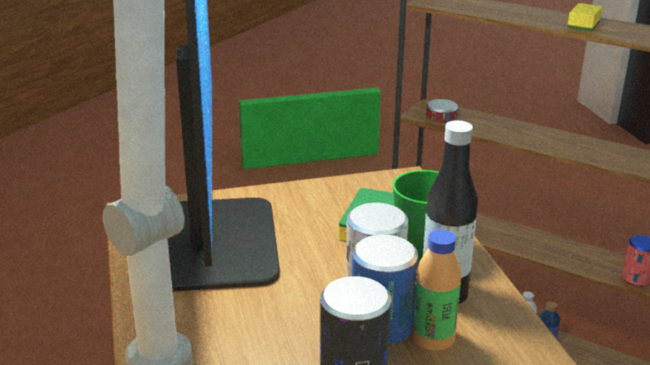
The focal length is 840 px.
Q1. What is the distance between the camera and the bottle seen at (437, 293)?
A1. roughly 92.6 centimeters

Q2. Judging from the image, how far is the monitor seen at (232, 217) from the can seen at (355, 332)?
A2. roughly 40.4 centimeters

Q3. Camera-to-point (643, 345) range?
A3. roughly 240.4 centimeters

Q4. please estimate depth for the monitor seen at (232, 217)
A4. roughly 120.3 centimeters

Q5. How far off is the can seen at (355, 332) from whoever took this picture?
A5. roughly 84.8 centimeters

